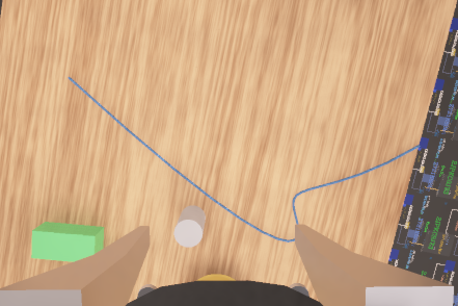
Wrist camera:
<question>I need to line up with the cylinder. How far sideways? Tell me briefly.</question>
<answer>Roughly 3.9 cm to the left for the cylinder.</answer>
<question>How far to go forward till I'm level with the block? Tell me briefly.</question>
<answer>27.1 cm from the fingertips.</answer>
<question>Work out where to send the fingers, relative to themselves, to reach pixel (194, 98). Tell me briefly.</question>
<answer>Looks like 3.7 cm to the left, 6.6 cm up and 30.1 cm forward.</answer>
